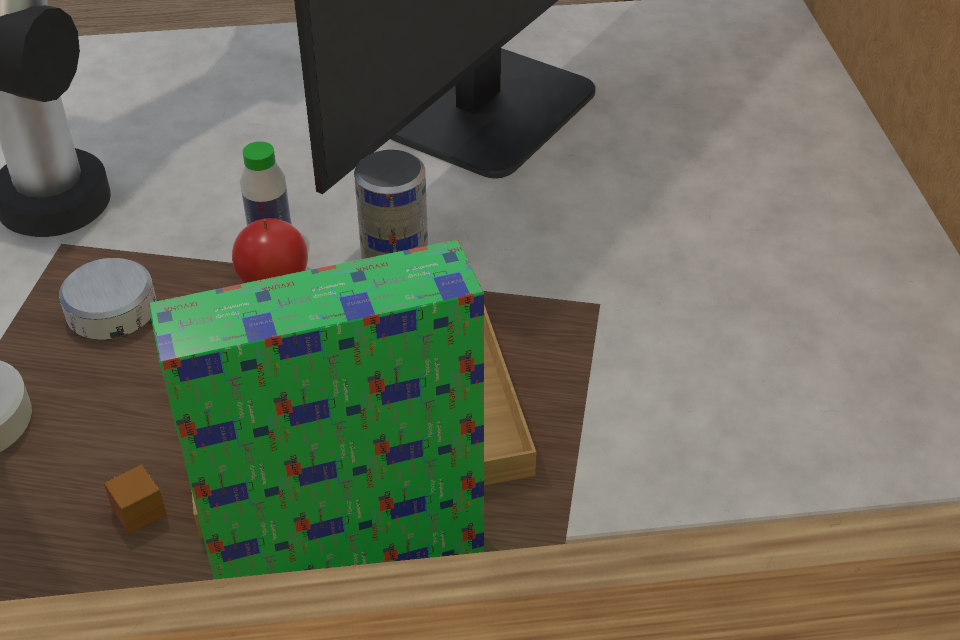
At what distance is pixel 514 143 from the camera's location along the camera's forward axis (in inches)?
54.52

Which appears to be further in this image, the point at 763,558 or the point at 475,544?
the point at 475,544

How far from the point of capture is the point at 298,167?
1.370 meters

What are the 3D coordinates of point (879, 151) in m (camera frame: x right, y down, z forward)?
(0.440, -0.186, 1.390)

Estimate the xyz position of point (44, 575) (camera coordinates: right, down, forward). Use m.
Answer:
(-0.340, 0.199, 0.985)

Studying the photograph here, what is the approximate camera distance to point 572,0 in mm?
3223

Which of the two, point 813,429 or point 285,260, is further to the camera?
point 285,260

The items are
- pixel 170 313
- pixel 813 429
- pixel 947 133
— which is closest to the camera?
pixel 170 313

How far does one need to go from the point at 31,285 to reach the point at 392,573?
2.941ft

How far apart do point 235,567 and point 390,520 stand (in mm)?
114

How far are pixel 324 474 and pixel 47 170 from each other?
576 mm

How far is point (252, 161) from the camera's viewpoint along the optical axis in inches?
47.11

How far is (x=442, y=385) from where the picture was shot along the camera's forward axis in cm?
83.2

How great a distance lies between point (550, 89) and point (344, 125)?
35.1 centimetres

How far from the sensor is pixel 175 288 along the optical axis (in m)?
1.227

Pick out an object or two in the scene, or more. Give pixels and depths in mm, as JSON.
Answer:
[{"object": "cube", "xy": [135, 499], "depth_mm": 997}, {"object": "can", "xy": [107, 298], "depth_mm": 1165}]

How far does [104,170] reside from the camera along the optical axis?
131.4cm

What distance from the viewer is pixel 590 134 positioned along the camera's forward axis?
1414 mm
